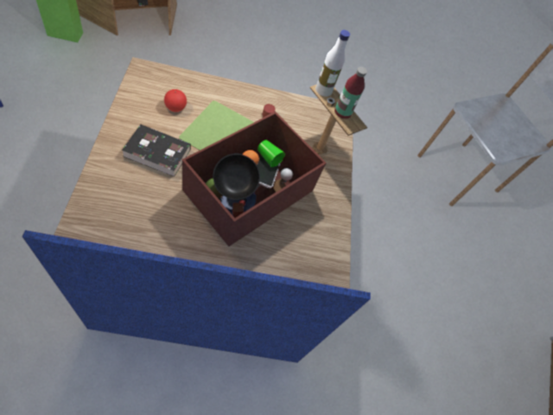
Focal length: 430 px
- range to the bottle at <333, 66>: 4 ft
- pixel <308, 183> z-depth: 5 ft
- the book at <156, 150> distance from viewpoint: 5 ft
